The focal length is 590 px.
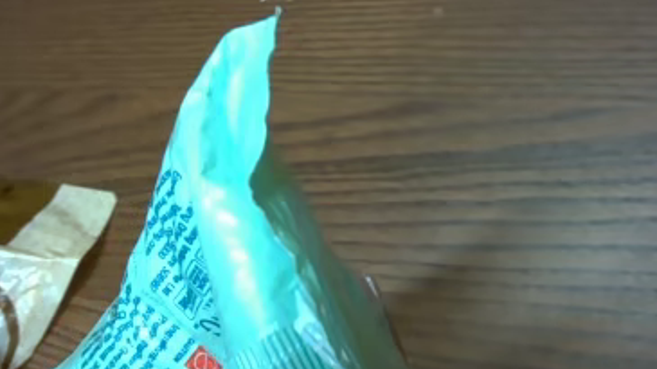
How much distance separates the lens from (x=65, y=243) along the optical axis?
0.309 meters

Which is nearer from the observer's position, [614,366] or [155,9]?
[614,366]

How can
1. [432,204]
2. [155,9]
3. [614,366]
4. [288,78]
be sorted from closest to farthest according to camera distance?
[614,366], [432,204], [288,78], [155,9]

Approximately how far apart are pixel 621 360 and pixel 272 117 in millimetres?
191

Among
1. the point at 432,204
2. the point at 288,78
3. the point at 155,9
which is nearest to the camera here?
the point at 432,204

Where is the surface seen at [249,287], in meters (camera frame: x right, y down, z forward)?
(-0.011, 0.014, 0.080)

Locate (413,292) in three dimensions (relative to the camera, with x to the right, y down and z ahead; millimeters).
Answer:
(37, 47, 250)

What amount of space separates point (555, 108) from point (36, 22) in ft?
1.071

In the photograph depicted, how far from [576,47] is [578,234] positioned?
80mm

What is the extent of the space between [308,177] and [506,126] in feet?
0.307

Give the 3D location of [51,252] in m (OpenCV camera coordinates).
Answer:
(-0.147, 0.036, 0.306)

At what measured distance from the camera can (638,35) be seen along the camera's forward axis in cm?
24.3

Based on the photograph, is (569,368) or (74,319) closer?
(569,368)

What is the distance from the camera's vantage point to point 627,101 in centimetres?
23.7

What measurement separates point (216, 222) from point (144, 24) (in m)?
0.299

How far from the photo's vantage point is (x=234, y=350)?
7.8 centimetres

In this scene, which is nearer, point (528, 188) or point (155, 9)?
point (528, 188)

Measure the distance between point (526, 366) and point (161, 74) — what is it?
9.65 inches

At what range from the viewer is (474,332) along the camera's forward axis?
23.6cm

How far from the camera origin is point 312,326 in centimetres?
7.8

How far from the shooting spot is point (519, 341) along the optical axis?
229 millimetres

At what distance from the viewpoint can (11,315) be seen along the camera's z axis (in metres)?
0.305

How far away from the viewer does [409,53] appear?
0.919 feet
